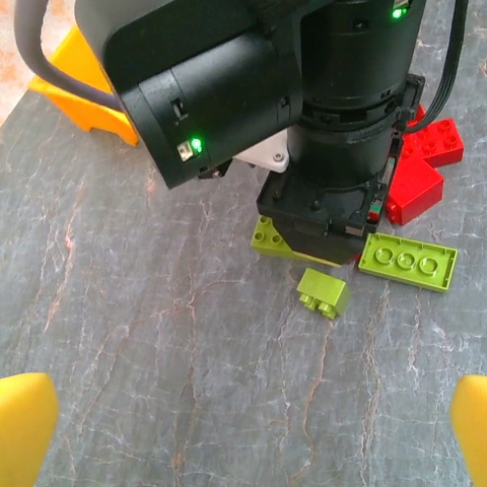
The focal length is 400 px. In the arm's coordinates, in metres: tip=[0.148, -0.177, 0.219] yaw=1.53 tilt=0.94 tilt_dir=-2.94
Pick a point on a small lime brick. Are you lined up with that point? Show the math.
Small lime brick: pixel (324, 292)
Going straight down, the gripper lands at: (356, 421)
Offset right in the image ~ -0.009 m
Offset up in the image ~ 0.085 m
Image right, in the arm's axes = (cos(yaw), sin(yaw)) = (cos(1.53), sin(1.53)) = (0.041, 0.999)
Image up, in the arm's axes = (-sin(yaw), cos(yaw)) = (-0.999, 0.041)
Move = offset right * image right + offset up * image up = -0.009 * (0.041, 0.999) + 0.085 * (-0.999, 0.041) = (-0.085, -0.006) m
Goal = tip + move = (0.148, -0.177) + (-0.085, -0.006) = (0.063, -0.183) m
Length of the move = sqrt((-0.085)**2 + (-0.006)**2) = 0.085 m
Lined up (within 0.02 m)? 0.085 >= 0.02, so no
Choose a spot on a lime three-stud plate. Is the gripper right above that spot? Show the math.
Lime three-stud plate: pixel (407, 262)
Going straight down, the gripper lands at: (356, 421)
Offset right in the image ~ 0.052 m
Offset up in the image ~ 0.109 m
Image right, in the arm's axes = (cos(yaw), sin(yaw)) = (cos(1.53), sin(1.53)) = (0.041, 0.999)
Image up, in the arm's axes = (-sin(yaw), cos(yaw)) = (-0.999, 0.041)
Move = offset right * image right + offset up * image up = 0.052 * (0.041, 0.999) + 0.109 * (-0.999, 0.041) = (-0.107, 0.056) m
Goal = tip + move = (0.148, -0.177) + (-0.107, 0.056) = (0.041, -0.121) m
Length of the move = sqrt((-0.107)**2 + 0.056**2) = 0.121 m
Lined up (within 0.02 m)? 0.121 >= 0.02, so no
